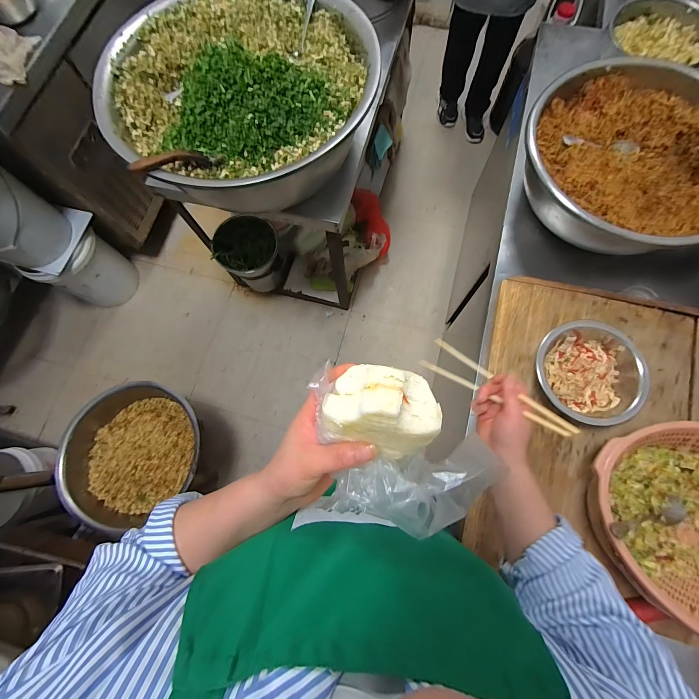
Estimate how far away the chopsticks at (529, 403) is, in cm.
44.1
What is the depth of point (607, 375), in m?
0.553
